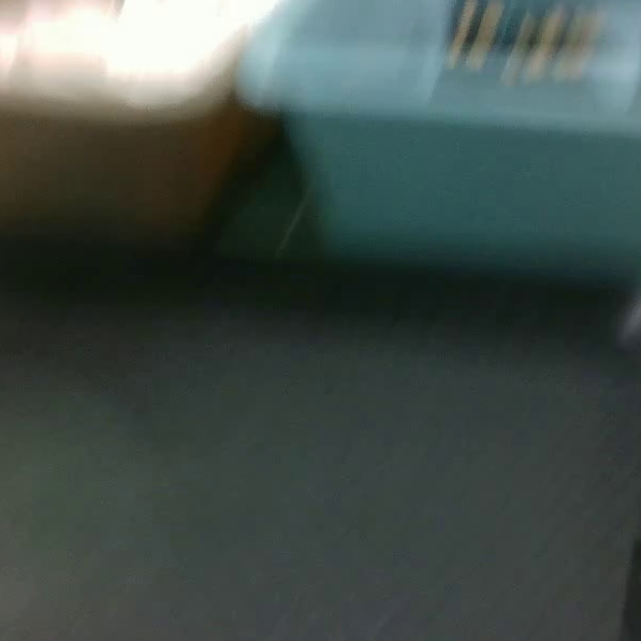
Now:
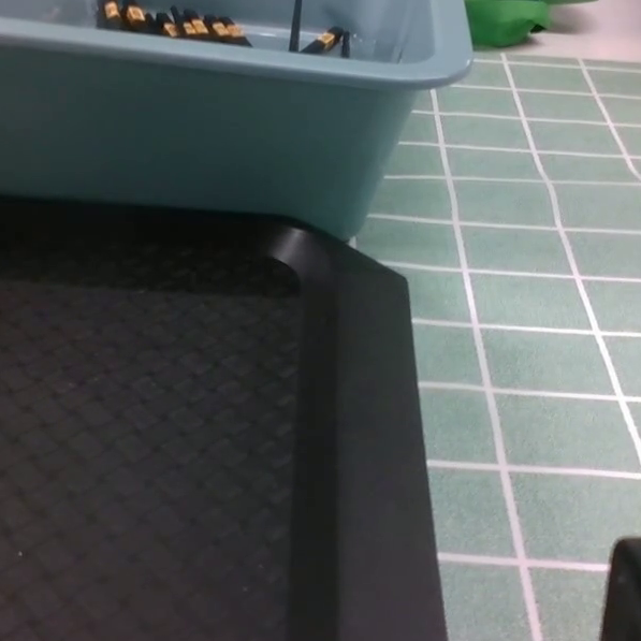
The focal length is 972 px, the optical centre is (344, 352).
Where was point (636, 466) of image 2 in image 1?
out of view
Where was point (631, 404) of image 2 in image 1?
out of view
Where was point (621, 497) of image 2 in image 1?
out of view
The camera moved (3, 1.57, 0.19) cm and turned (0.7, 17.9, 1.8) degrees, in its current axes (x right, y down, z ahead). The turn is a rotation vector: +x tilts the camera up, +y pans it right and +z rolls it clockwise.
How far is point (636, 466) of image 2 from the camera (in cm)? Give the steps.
Match in image 1: out of view, so can't triangulate
Depth by eye ≈ 31.9 cm
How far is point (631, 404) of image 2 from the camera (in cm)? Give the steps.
Match in image 1: out of view, so can't triangulate
Depth by eye ≈ 34.5 cm
